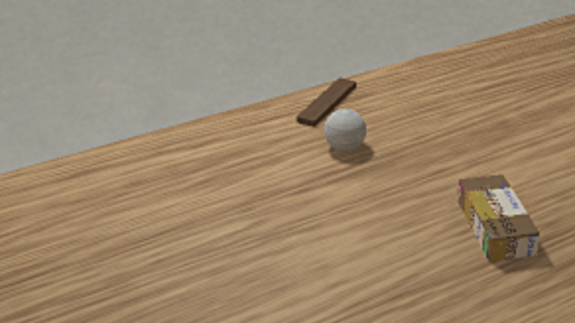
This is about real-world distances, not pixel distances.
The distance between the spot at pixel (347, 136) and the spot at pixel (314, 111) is 12.2 centimeters.
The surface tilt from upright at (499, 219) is 90 degrees.
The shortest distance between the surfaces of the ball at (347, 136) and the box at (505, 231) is 15.5 centimeters.
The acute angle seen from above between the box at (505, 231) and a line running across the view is 83 degrees.
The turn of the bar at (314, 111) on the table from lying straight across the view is 59 degrees.
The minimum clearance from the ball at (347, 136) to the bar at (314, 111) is 4.4 centimeters.
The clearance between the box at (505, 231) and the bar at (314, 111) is 25.2 centimeters.
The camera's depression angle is 34 degrees.
